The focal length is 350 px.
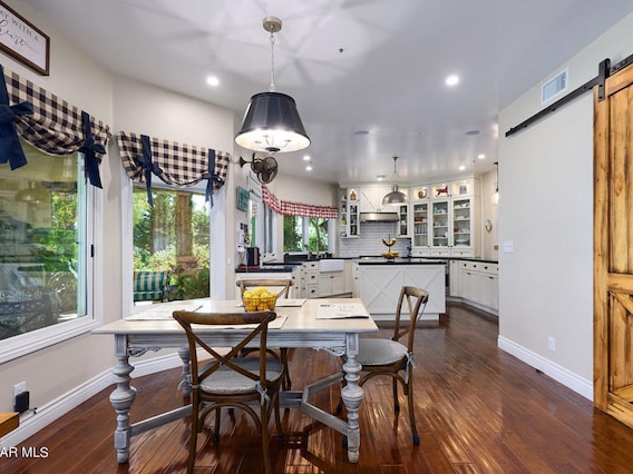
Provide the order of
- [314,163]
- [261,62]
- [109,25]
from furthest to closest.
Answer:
[314,163]
[261,62]
[109,25]

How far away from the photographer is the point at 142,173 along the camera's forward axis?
3204 mm

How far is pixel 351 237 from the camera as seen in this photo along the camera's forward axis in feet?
27.0

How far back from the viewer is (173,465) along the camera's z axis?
190 centimetres

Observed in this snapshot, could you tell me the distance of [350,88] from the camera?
3405mm

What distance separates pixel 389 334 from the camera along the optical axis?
15.1ft

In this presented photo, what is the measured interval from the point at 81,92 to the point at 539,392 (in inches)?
171

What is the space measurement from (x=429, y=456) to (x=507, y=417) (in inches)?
31.4

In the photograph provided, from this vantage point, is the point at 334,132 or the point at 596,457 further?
the point at 334,132

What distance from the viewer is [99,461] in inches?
76.8

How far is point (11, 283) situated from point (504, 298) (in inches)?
173

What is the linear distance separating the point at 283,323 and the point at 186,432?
3.38 ft

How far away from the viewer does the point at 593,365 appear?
8.42 ft

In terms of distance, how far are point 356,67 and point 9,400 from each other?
3396 millimetres

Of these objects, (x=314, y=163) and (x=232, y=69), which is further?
(x=314, y=163)

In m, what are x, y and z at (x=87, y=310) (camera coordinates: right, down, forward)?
(-1.85, 0.60, 2.85)

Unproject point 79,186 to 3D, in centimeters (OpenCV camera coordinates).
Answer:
(-191, -41, 284)

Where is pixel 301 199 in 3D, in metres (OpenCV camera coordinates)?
(-0.33, -0.84, 7.75)

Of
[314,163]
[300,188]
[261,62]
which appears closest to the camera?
[261,62]

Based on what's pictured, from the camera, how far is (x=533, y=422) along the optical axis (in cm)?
228

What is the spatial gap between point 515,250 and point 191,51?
3.62 m

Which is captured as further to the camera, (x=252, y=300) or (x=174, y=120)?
(x=174, y=120)

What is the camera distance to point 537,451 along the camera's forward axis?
1.96m
